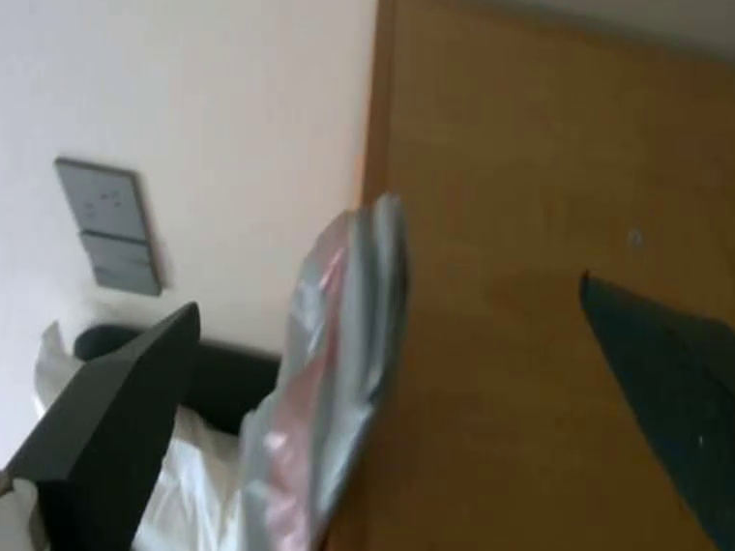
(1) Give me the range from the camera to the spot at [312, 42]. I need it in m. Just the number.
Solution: 0.395
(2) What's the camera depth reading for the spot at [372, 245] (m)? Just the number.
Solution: 0.153
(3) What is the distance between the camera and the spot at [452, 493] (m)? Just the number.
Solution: 0.188
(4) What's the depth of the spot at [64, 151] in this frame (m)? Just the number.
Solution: 0.498
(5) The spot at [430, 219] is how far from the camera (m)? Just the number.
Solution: 0.248
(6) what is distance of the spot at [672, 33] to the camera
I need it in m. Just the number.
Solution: 0.367
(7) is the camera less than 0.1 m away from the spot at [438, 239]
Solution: No
